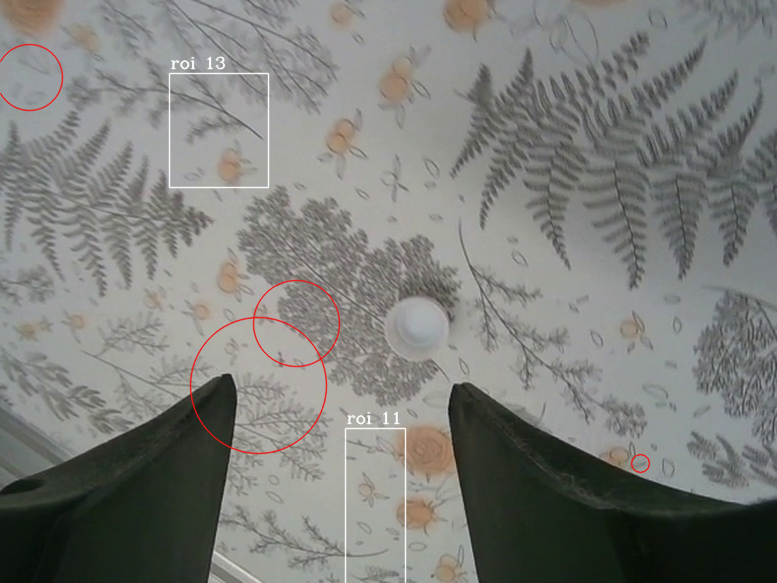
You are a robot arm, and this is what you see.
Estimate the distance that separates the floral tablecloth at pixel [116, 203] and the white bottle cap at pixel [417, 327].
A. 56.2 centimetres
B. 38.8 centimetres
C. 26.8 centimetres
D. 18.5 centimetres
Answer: D.
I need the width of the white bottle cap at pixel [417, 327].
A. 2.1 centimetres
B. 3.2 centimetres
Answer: B.
